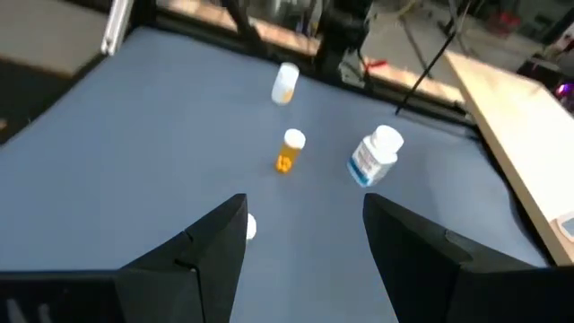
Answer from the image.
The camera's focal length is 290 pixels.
Query: From the fingertips, how far forward (along the gripper axis) is the white cap at <387, 140>?
(A) 0.13 m
(B) 0.28 m
Result: B
Query: Along the tool's pointing axis, how far past the tip is the white bottle at <373, 158>?
(A) 0.55 m
(B) 0.14 m
(C) 0.28 m
(D) 1.10 m
Result: C
Query: For alignment with the white cap at <387, 140>, what lateral step should the arm take?
(A) 0.13 m right
(B) 0.13 m left
Result: A
